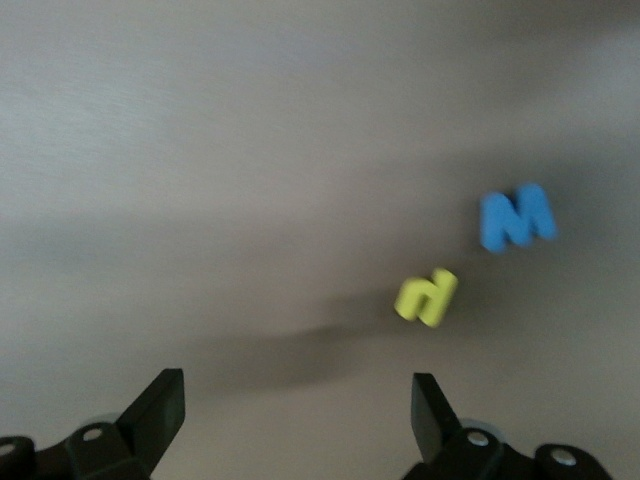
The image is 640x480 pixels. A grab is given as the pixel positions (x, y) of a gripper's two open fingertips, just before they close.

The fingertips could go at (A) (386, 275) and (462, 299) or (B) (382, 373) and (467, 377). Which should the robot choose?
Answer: A

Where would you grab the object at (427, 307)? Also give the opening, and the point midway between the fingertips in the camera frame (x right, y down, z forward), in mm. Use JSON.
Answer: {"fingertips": [[408, 332], [445, 252]], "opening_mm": 53, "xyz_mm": [60, 28, 226]}

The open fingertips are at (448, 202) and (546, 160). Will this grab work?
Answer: No

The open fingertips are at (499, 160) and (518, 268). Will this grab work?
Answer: Yes

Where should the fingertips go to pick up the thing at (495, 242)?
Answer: [[502, 170], [518, 259]]

